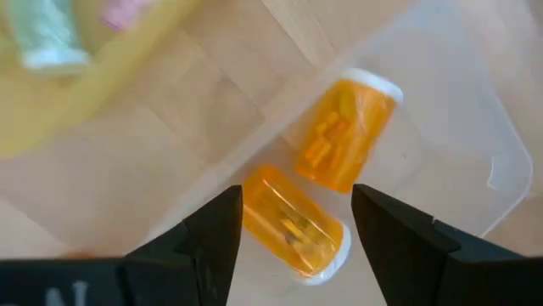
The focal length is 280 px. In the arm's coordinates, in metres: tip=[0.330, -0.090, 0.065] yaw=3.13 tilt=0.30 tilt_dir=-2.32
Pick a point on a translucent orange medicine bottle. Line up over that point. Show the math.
Translucent orange medicine bottle: at (306, 237)
Going straight down, the gripper lands at: (266, 167)
Offset right in the picture ≈ 0.022 m
Offset up in the picture ≈ -0.042 m
Picture right, in the arm's axes = (cos(yaw), sin(yaw)) = (cos(3.13), sin(3.13)) = (-1.000, 0.012)
Picture up, in the arm's axes = (-sin(yaw), cos(yaw)) = (-0.012, -1.000)
Move = offset right × picture right + offset up × picture up = 0.022 × (-1.000, 0.012) + (-0.042) × (-0.012, -1.000) = (-0.021, 0.042) m
New position = tip + move = (0.330, -0.090) + (-0.021, 0.042) = (0.309, -0.048) m
Length of the move = √((-0.021)² + 0.042²) = 0.047 m
Lined up to begin with (within 0.02 m)? 0.047 ≥ 0.02, so no
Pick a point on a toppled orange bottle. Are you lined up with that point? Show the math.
Toppled orange bottle: at (359, 102)
Going straight down, the gripper lands at: (266, 167)
Offset right in the picture ≈ 0.054 m
Offset up in the picture ≈ 0.041 m
Picture right, in the arm's axes = (cos(yaw), sin(yaw)) = (cos(3.13), sin(3.13)) = (-1.000, 0.012)
Picture up, in the arm's axes = (-sin(yaw), cos(yaw)) = (-0.012, -1.000)
Move = offset right × picture right + offset up × picture up = 0.054 × (-1.000, 0.012) + 0.041 × (-0.012, -1.000) = (-0.054, -0.040) m
New position = tip + move = (0.330, -0.090) + (-0.054, -0.040) = (0.276, -0.130) m
Length of the move = √((-0.054)² + (-0.040)²) = 0.067 m
Lined up (within 0.02 m)? 0.067 ≥ 0.02, so no
